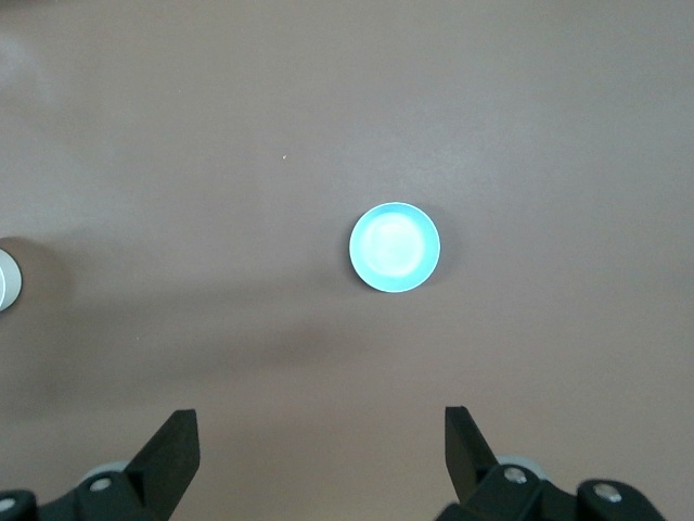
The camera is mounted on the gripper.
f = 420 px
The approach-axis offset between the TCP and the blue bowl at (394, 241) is 425 millimeters.
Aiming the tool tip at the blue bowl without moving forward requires 76 millimeters right and 39 millimeters up.
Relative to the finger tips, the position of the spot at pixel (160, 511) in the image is lower.
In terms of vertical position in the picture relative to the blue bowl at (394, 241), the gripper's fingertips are further down.
